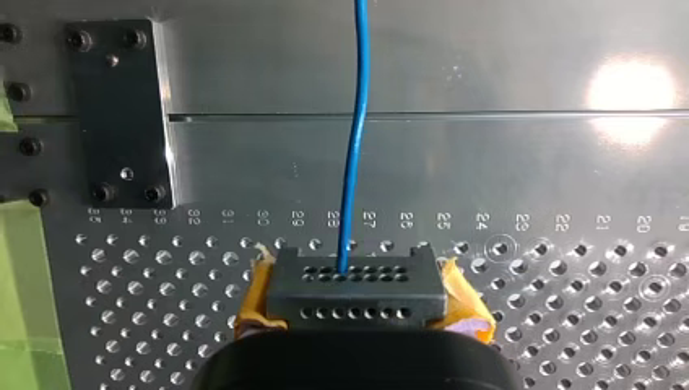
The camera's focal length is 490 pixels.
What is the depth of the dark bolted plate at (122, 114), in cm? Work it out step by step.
True span ≈ 4.9 cm
Edge pixels: (78, 120), (164, 111)
Span in pixels = √((164 - 78)² + (120 - 111)²) = 86 px
Distance = focal length · true span / span in pixels = 490 · 4.9 / 86 = 27.9 cm
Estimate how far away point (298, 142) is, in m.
0.260
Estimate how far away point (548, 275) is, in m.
0.263
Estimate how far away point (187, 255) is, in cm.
28.4
